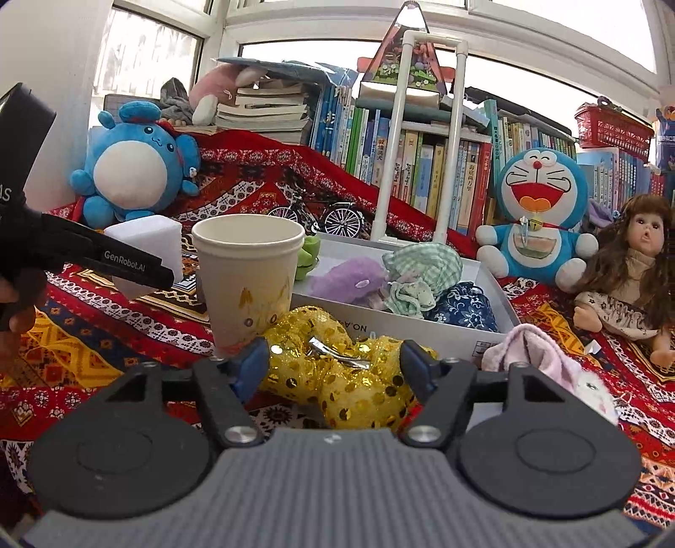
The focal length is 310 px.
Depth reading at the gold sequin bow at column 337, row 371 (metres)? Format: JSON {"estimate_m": 0.141}
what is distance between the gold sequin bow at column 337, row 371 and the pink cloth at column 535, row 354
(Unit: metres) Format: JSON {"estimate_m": 0.119}
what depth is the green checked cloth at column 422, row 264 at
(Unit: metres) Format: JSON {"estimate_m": 0.295}
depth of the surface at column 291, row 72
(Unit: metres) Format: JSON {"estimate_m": 0.497}
